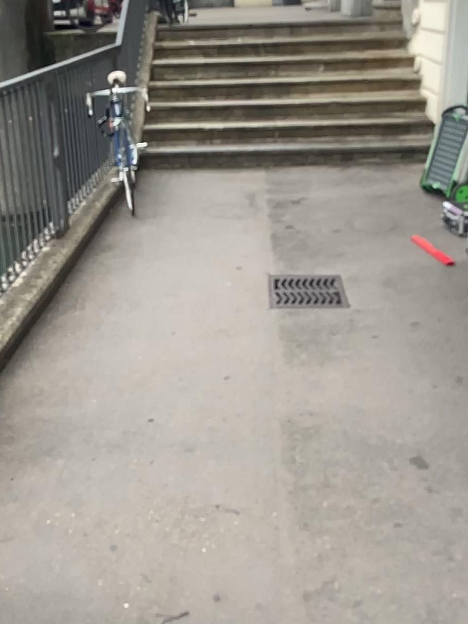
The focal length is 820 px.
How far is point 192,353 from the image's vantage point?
381 centimetres

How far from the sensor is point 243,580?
7.54 feet

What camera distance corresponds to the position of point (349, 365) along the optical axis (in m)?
3.68

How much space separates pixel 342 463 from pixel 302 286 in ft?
6.16

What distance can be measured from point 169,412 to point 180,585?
3.45 ft

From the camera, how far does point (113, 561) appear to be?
7.78 feet

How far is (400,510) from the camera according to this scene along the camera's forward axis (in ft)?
8.60

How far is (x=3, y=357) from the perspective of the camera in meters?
3.81

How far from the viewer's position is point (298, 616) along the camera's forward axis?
7.09 feet

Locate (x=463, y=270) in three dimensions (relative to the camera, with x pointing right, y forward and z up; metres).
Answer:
(1.35, 4.92, 0.24)

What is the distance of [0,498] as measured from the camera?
8.78 ft

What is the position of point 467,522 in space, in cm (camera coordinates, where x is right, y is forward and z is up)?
(72, 256, -65)

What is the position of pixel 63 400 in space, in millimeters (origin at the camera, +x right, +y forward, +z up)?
(-705, 3366, -365)

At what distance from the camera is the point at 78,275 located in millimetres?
4922
